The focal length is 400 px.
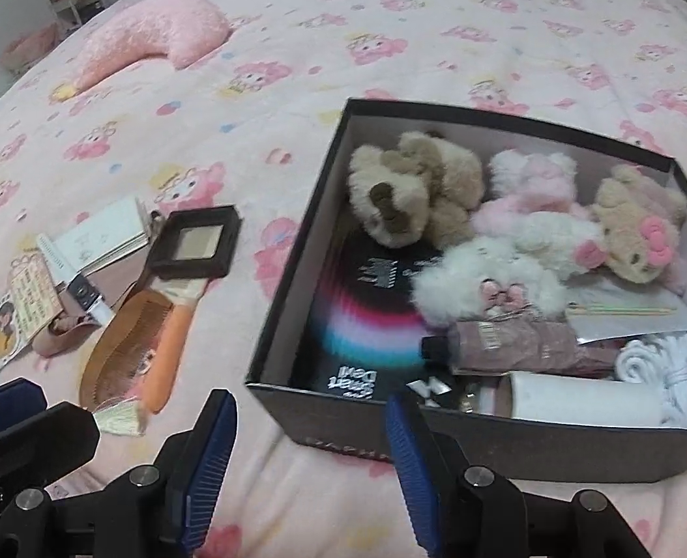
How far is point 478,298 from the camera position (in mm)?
231

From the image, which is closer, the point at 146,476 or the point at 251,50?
the point at 146,476

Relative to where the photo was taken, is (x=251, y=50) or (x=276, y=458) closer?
(x=276, y=458)

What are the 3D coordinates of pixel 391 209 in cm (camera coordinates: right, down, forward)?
(3.1, -4.5, 25.9)

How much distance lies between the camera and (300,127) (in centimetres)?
41.4

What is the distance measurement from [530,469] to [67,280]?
421mm

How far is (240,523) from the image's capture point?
0.230 meters

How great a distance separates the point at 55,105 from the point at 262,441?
28.90 inches

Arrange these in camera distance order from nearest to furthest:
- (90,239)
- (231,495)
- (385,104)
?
(231,495)
(385,104)
(90,239)

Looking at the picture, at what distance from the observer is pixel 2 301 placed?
32.0 centimetres

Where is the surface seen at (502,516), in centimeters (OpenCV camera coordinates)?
(3.1, 4.5, 6.3)

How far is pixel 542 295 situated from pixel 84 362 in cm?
36.0

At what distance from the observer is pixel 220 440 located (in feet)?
0.310

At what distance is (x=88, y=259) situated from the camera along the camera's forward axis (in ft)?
1.125

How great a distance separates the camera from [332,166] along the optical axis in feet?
0.881

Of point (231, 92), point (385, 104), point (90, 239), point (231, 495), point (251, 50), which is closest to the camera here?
point (231, 495)

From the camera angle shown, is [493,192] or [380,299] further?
[493,192]

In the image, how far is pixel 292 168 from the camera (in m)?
0.383

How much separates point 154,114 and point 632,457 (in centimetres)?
60.6

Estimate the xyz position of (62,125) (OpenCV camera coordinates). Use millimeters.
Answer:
(-452, -261, 508)

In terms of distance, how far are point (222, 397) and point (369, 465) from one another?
0.565 ft

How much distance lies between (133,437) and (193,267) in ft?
0.485

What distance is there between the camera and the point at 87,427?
0.320 feet
